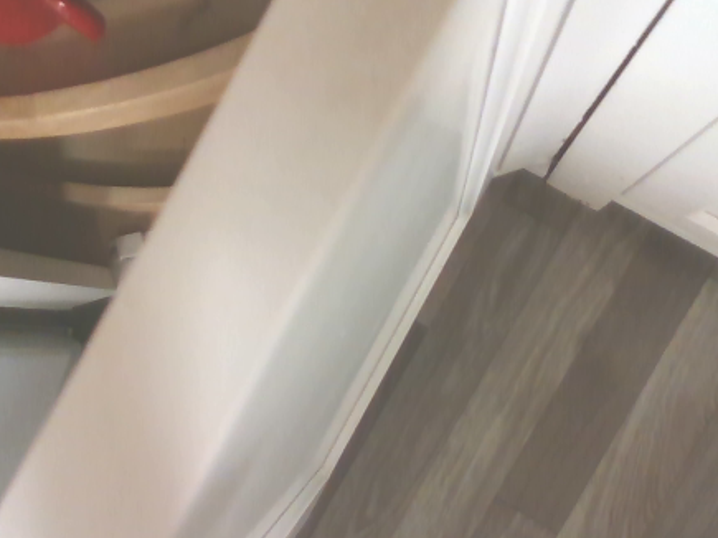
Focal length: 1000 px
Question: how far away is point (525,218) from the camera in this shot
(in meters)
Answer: 0.918 meters

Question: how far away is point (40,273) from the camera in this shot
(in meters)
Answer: 0.686 meters

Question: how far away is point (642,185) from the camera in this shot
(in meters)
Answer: 0.750 meters

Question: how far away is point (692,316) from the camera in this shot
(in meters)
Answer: 0.902 meters

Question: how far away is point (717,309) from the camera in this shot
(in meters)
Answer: 0.901 meters

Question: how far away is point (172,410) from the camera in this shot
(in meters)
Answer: 0.119 meters

